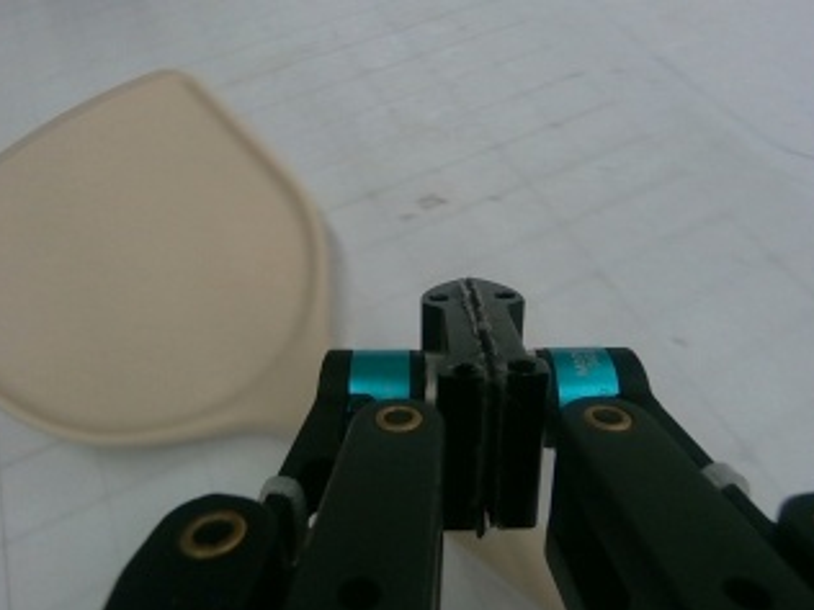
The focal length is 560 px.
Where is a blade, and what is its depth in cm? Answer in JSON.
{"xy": [122, 258], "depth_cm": 17.2}
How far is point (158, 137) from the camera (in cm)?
20.0
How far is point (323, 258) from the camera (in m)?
0.168
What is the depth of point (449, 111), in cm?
20.1
